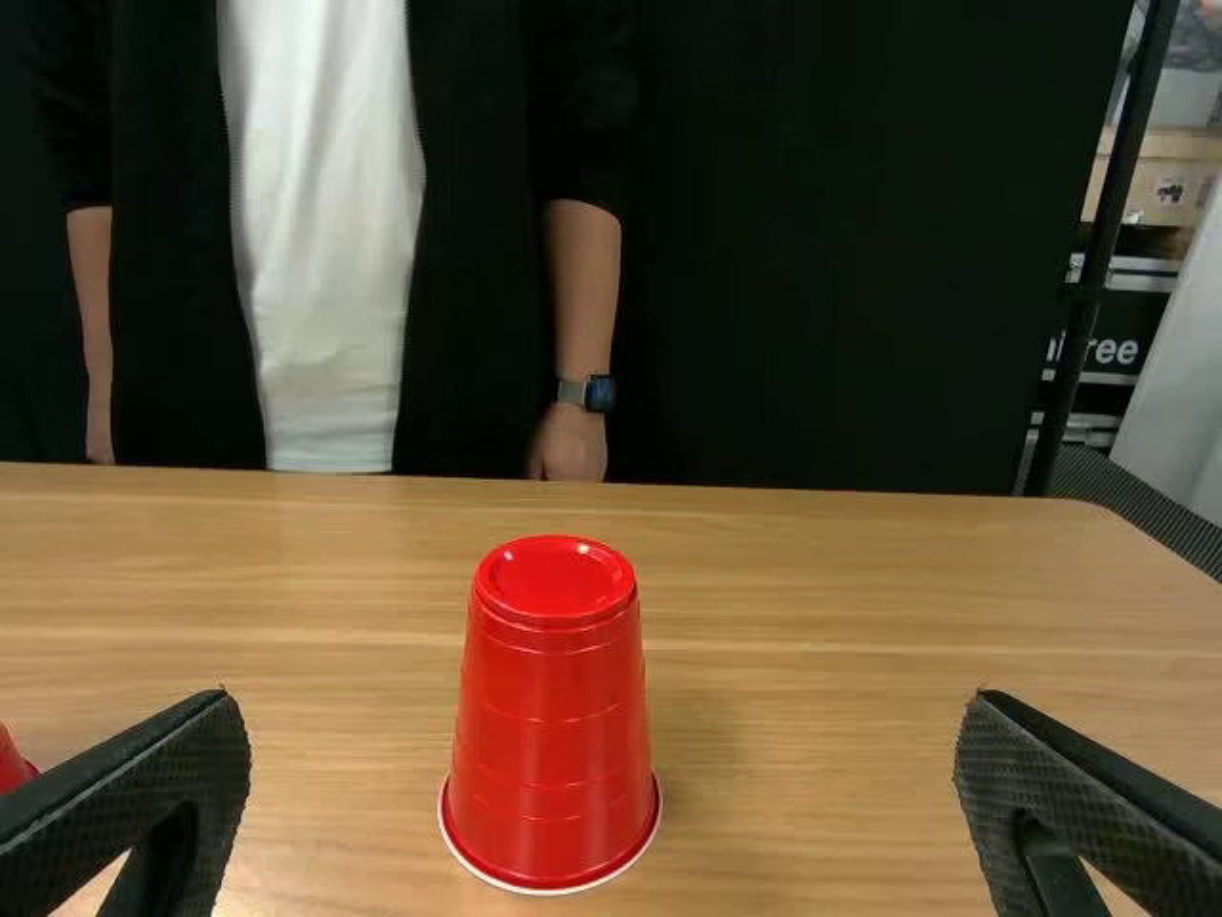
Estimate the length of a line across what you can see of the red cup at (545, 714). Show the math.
Actual span ≈ 7.1 cm
Endpoints: (459, 714), (646, 714)
Span in the image = 646 - 459 = 187 px
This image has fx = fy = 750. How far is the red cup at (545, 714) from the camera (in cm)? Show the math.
Depth = focal length × actual span / span in the image = 750 × 7.1 / 187 = 28.5 cm
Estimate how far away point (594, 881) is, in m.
0.288
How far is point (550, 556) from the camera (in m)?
0.286
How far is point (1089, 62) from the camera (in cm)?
81.4
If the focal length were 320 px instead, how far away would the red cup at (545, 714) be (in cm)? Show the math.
Depth = focal length × actual span / span in the image = 320 × 7.1 / 187 = 12.1 cm
